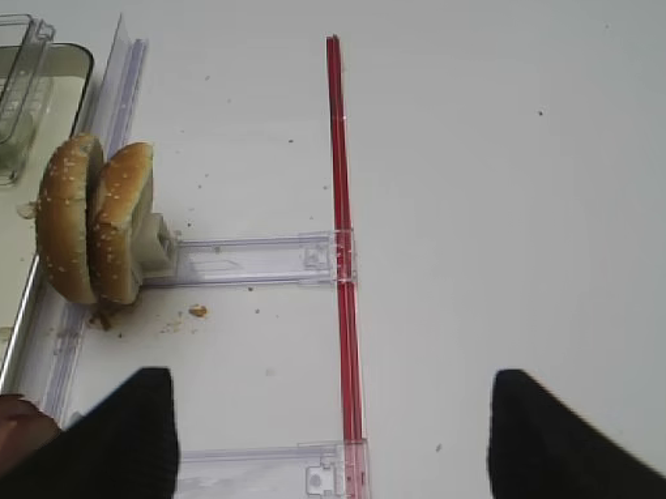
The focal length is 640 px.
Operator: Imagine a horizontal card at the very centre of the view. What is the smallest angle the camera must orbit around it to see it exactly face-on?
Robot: 36 degrees
